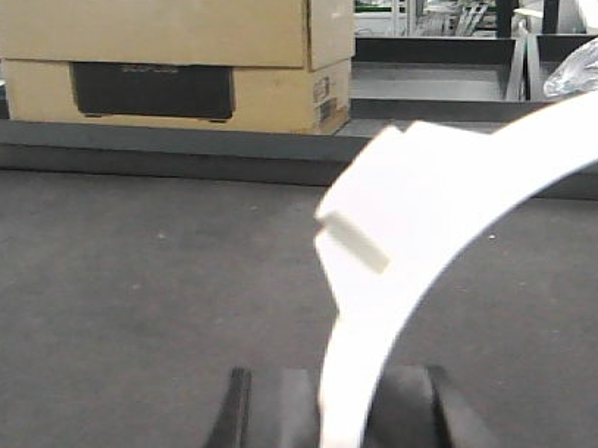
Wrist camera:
The distance from the camera to the point at column 429, row 395 is ninety-nine millimetres.
Ranking the point at column 272, row 157 and the point at column 526, row 162 by depth, the farther comes out as the point at column 272, row 157.
The z-distance from the camera to the point at column 407, row 428 is ninety-four millimetres.
The camera is separated from the point at column 102, row 241 by nine hundred five millimetres.
